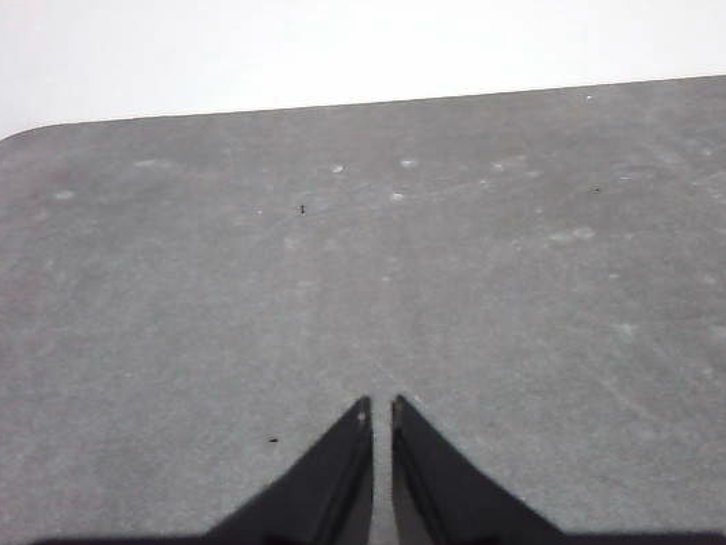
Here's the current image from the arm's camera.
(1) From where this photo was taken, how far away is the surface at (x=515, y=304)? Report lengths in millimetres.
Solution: 359 millimetres
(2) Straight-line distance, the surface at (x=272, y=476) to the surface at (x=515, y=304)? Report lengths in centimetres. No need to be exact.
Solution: 17 centimetres
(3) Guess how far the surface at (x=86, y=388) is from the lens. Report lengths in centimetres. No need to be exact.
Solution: 32 centimetres
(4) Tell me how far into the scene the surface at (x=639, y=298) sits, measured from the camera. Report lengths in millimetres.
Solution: 354 millimetres
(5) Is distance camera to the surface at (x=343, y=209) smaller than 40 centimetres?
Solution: no
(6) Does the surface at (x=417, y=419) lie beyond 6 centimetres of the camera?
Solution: yes
